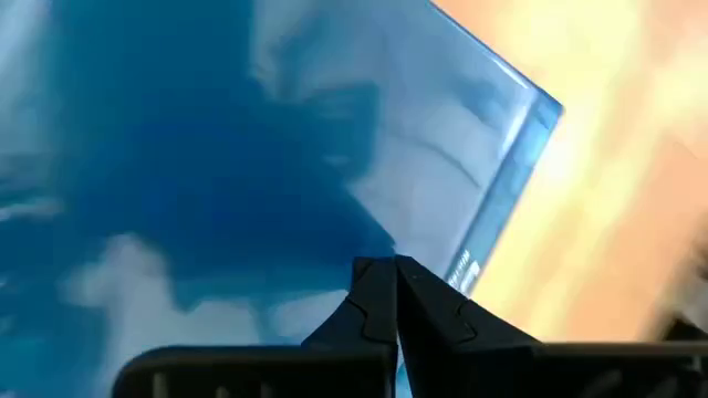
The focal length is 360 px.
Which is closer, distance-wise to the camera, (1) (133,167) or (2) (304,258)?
(1) (133,167)

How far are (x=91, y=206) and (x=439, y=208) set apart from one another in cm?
9.4

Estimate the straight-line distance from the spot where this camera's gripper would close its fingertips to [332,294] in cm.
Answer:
2.0

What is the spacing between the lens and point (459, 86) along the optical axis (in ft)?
0.34

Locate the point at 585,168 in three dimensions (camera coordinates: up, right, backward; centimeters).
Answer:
(1.4, 9.2, -14.4)

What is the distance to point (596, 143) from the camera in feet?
0.46

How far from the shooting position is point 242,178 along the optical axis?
0.287 feet

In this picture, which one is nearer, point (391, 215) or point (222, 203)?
point (222, 203)

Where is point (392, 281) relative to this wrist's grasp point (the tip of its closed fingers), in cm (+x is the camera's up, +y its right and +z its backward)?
(0.1, -0.2, 2.5)

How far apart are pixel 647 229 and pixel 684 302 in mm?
119

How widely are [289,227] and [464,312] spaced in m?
0.05

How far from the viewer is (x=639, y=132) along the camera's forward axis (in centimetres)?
14.9

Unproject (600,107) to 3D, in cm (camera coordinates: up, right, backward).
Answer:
(3.6, 9.1, -13.3)

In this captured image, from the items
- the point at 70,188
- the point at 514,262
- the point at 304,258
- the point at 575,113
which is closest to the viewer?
the point at 70,188

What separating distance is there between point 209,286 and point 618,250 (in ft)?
0.64

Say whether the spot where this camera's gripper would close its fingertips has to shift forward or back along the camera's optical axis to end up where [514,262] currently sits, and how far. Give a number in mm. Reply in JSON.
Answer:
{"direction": "forward", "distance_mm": 39}

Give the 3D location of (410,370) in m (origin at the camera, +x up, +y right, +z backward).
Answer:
(-0.040, 0.013, -0.086)

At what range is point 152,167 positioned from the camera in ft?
0.26

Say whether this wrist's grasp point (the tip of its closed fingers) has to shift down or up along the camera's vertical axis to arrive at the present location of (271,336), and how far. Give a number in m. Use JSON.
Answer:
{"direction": "down", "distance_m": 0.022}

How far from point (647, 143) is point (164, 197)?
18.8 cm

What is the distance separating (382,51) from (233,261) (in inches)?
2.61

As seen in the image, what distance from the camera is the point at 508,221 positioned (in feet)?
0.45

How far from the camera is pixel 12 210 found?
71 mm

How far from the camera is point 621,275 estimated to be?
0.20 m

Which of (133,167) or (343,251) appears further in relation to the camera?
(343,251)

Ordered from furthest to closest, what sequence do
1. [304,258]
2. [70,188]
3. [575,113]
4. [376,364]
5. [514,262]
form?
[514,262]
[575,113]
[304,258]
[70,188]
[376,364]

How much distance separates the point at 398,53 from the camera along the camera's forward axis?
91 millimetres
